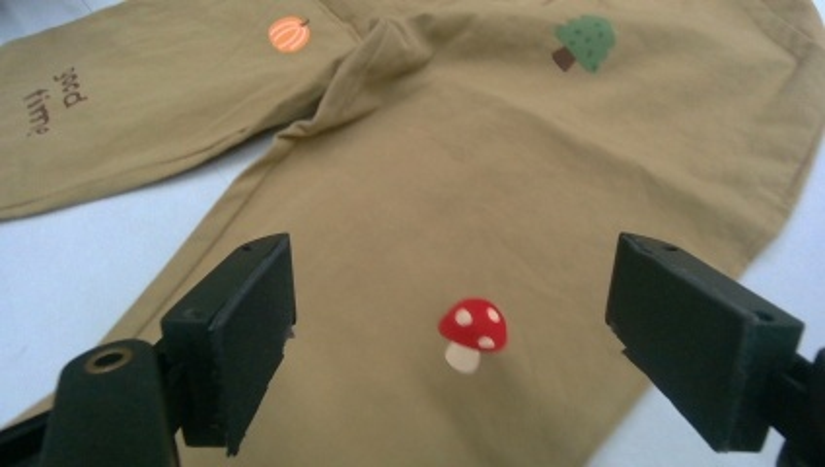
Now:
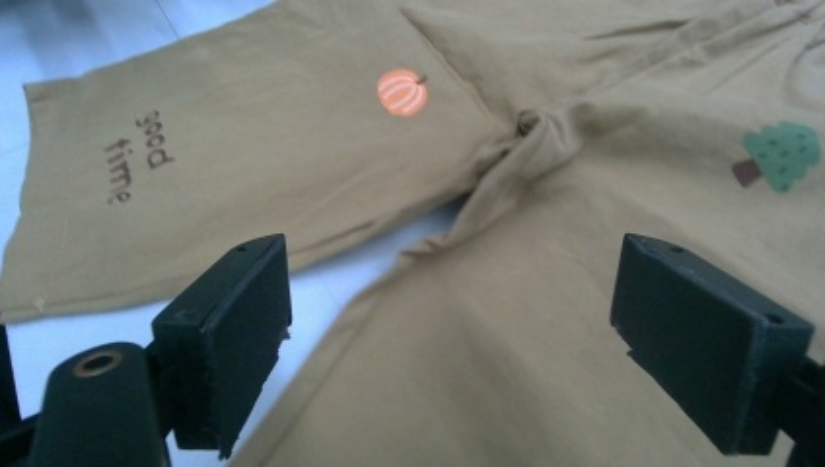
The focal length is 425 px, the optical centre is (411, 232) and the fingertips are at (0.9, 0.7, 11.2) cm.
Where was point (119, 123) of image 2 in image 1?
[37, 79]
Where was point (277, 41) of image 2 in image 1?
[181, 7]
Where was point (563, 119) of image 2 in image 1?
[404, 24]
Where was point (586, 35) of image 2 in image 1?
out of view
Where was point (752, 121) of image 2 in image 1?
[560, 16]
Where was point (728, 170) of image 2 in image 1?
[550, 58]
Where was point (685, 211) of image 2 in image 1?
[519, 93]
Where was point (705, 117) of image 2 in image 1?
[522, 16]
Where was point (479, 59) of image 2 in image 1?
[352, 1]
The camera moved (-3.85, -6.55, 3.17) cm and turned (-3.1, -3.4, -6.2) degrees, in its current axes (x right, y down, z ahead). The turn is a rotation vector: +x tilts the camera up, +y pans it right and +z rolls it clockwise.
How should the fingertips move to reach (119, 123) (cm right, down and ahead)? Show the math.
In image 1: (37, 79)
Lens distortion: small
Corrected for the turn = (37, 79) rotated by (3.1, 3.4, 6.2) degrees = (91, 23)
Shift in y = 23 - 123 = -100 px
Pixels from centre = 23 - 232 = -209 px
Depth = (focal length * move down - pixels from centre * move ahead) / shift = (425 * (-6.55) - (-209) * 3.17) / (-100) = (-2783.75 - (-662.53)) / (-100) = -2121.22 / (-100) = 21.2 cm
Right of the camera ~ -14.8 cm
Down from the camera ~ -5.5 cm
From the fingertips = (right, down, depth) - fingertips = (-14.8, -5.5, 21.2) - (0.9, 0.7, 11.2) = (-15.7, -6.2, 10.0) cm
Between the fingers? no
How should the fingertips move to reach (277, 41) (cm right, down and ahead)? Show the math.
In image 1: (181, 7)
Lens distortion: small
Corrected for the turn = (181, 7) rotated by (3.1, 3.4, 6.2) degrees = (233, -39)
Shift in y = -39 - 41 = -80 px
Pixels from centre = -39 - 232 = -271 px
Depth = (focal length * move down - pixels from centre * move ahead) / shift = (425 * (-6.55) - (-271) * 3.17) / (-80) = (-2783.75 - (-859.07)) / (-80) = -1924.68 / (-80) = 24.1 cm
Right of the camera ~ -7.7 cm
Down from the camera ~ -10.9 cm
From the fingertips = (right, down, depth) - fingertips = (-7.7, -10.9, 24.1) - (0.9, 0.7, 11.2) = (-8.6, -11.6, 12.9) cm
Between the fingers? no
